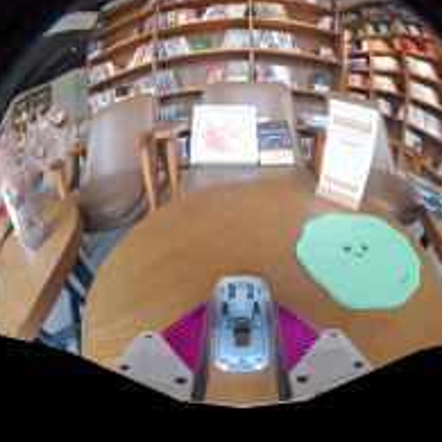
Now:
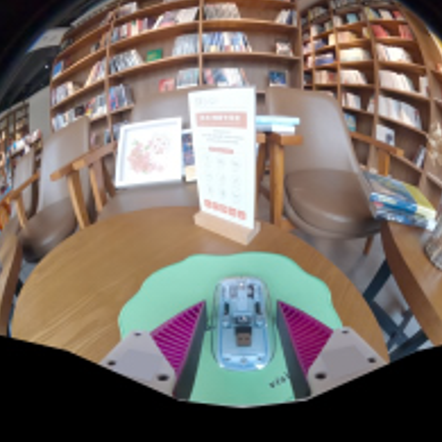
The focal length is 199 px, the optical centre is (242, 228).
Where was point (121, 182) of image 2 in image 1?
[195, 158]
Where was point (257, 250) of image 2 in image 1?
[364, 214]
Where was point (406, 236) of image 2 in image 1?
[438, 221]
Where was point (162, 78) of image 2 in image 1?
[210, 67]
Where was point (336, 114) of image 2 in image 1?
[379, 121]
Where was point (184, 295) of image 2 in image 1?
[336, 236]
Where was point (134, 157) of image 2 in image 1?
[209, 137]
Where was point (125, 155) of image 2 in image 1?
[199, 134]
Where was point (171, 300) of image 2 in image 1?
[329, 238]
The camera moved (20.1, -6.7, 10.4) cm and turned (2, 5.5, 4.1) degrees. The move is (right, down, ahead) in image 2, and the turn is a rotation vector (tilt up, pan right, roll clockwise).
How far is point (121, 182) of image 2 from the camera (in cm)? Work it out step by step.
Same point in image 1: (195, 158)
Lens distortion: too large to triangulate
Depth by eye ~ 69.2 cm
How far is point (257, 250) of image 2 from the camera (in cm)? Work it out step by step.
Same point in image 1: (364, 214)
Lens distortion: too large to triangulate
Depth by eye ~ 28.9 cm
